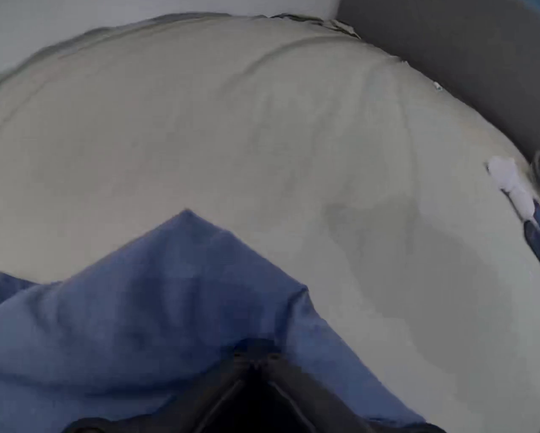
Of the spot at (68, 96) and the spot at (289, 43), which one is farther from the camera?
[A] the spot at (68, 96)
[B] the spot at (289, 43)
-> [B] the spot at (289, 43)
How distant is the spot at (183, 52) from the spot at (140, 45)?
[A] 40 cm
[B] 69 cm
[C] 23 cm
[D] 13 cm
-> [D] 13 cm
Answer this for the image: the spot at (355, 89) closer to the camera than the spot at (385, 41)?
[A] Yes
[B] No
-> [A] Yes
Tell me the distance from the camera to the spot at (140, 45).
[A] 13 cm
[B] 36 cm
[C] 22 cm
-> [B] 36 cm
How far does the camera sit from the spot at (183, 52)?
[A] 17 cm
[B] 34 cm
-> [B] 34 cm
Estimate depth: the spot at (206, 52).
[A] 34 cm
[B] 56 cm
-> [A] 34 cm
